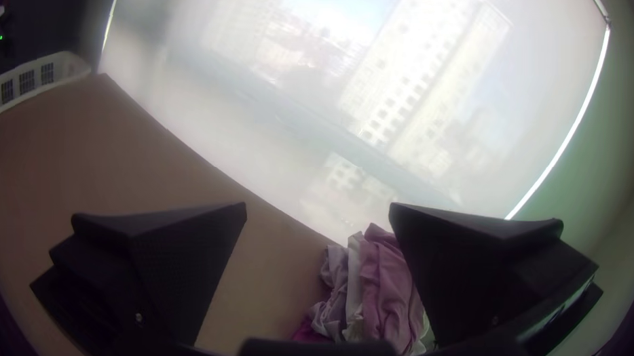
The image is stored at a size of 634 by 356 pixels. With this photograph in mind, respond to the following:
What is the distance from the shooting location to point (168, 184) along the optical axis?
457 millimetres

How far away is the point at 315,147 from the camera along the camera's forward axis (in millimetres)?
662

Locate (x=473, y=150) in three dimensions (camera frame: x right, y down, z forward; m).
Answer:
(0.438, -0.063, 0.545)

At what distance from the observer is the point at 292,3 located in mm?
476

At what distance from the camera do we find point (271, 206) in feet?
1.941

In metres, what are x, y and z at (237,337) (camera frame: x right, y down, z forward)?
(-0.132, 0.275, 0.311)

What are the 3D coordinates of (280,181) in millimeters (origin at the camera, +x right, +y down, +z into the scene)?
(-112, 11, 705)

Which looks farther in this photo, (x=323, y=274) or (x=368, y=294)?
(x=323, y=274)

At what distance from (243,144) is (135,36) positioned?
68.8cm

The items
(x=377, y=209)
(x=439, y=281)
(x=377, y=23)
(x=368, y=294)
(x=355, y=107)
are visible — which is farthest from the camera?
(x=377, y=209)

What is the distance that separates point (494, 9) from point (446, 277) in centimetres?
68.4

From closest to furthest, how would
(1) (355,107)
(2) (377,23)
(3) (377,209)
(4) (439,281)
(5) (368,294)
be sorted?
(4) (439,281) → (5) (368,294) → (2) (377,23) → (1) (355,107) → (3) (377,209)

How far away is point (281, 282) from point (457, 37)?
2.299 ft

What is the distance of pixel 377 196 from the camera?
687 mm

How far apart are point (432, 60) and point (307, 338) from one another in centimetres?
65.9

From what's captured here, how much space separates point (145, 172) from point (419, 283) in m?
0.567

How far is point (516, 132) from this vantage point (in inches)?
18.66

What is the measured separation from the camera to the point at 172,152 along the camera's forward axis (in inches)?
20.81

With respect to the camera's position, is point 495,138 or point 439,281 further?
point 495,138

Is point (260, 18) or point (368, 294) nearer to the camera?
point (368, 294)

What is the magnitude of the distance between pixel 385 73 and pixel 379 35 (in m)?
0.099

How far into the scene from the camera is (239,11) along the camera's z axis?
509 mm

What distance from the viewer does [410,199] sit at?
0.667 m
